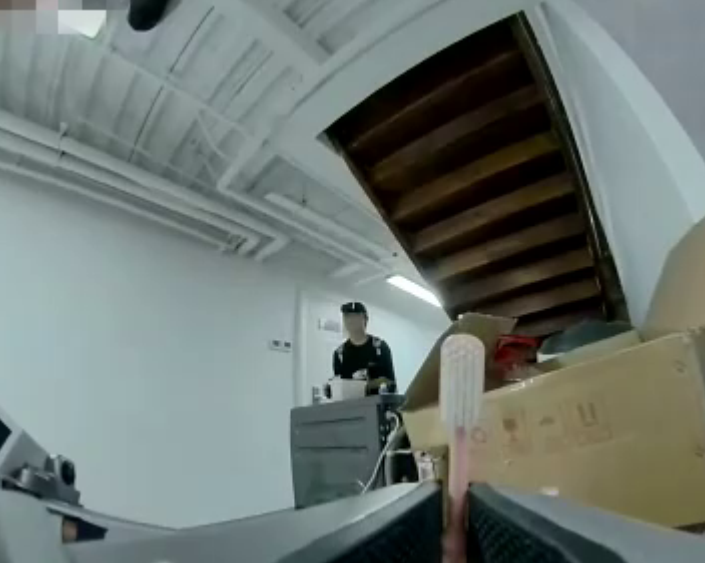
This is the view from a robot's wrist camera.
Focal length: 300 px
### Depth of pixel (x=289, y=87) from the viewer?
1.66 m.

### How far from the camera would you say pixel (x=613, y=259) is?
1.71 m.

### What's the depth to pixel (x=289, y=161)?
1.95 m.

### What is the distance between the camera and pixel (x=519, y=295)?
1.97 m.

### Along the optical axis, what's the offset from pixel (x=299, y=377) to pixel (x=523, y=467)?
-2.35 m.

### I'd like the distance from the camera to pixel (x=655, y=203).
0.60 m.

